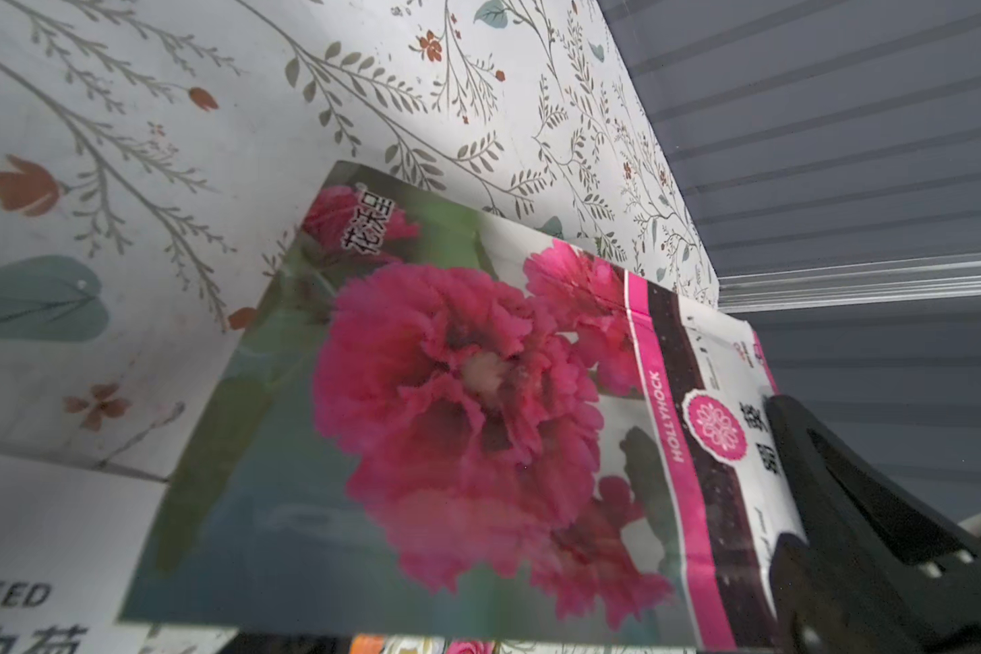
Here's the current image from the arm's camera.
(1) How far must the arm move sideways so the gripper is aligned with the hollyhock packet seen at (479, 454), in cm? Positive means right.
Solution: -1.7
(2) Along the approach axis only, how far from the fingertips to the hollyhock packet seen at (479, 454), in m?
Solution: 0.012
